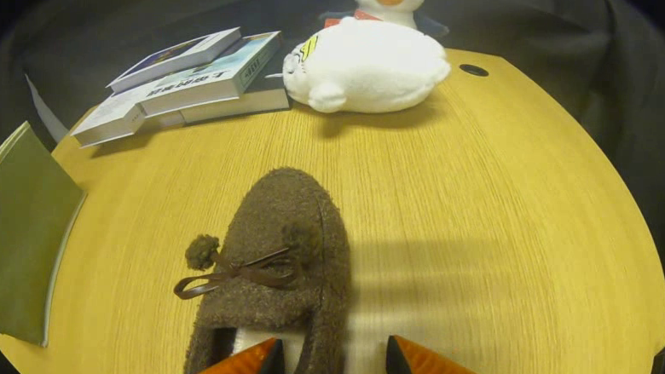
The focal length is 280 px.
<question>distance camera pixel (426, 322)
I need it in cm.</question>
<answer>16.1</answer>
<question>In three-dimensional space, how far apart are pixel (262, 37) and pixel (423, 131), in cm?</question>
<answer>37.2</answer>
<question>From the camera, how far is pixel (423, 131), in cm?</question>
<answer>30.6</answer>
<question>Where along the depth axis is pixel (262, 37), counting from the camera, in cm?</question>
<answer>44.6</answer>
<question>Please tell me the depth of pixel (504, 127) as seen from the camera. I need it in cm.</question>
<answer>30.9</answer>
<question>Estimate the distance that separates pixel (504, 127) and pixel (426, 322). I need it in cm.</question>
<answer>29.4</answer>
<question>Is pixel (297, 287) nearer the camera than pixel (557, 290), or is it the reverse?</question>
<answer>pixel (297, 287)</answer>
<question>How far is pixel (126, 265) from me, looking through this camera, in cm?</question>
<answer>21.9</answer>
